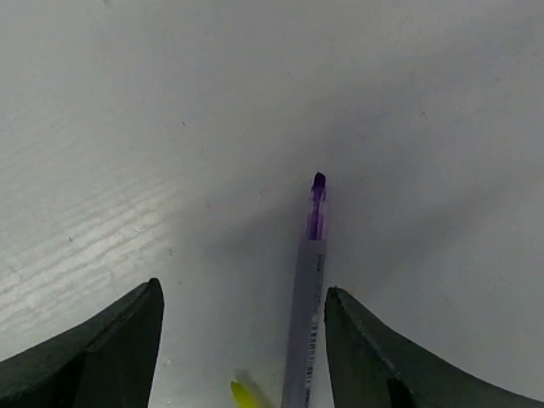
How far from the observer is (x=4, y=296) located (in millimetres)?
195

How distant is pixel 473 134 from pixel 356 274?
7.5 centimetres

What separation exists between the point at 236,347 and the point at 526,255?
12.8cm

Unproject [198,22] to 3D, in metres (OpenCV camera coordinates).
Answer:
(-0.029, -0.071, 0.199)

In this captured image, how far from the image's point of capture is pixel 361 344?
0.098 m

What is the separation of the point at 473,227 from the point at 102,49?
166mm

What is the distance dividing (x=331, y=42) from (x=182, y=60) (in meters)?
0.059

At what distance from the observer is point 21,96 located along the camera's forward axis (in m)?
0.195

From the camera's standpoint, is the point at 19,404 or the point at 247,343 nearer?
the point at 19,404

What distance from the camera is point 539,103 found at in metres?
0.209

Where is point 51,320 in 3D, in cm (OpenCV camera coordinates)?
(-8.9, 4.7, 19.7)

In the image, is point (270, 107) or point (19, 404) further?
point (270, 107)

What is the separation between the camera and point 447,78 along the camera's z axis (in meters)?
0.207

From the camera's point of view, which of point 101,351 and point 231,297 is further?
point 231,297

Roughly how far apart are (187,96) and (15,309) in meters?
0.110

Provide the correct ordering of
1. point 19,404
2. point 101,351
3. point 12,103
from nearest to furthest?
point 19,404, point 101,351, point 12,103

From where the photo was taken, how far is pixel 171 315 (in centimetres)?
20.0

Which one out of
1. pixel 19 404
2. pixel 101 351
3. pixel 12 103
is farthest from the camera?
pixel 12 103

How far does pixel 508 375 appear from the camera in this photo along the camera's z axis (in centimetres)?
21.0

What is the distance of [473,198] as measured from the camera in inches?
8.19

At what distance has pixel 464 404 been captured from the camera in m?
0.066

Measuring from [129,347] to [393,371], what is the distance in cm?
6.0

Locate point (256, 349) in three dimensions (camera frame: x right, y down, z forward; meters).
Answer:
(-0.006, 0.060, 0.202)
